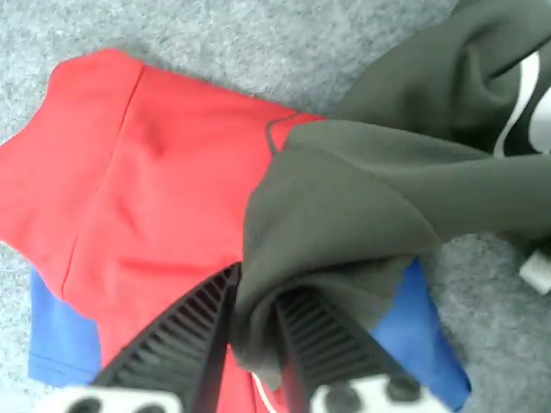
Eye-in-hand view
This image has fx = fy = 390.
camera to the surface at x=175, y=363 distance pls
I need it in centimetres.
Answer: 8.6 cm
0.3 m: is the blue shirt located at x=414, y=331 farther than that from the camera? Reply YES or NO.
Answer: NO
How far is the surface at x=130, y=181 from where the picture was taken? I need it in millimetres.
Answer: 170 mm
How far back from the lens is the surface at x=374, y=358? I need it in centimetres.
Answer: 8.6 cm
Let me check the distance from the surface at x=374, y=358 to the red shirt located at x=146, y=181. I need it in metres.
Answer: 0.121 m
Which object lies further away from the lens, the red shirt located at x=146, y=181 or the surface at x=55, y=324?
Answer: The surface at x=55, y=324
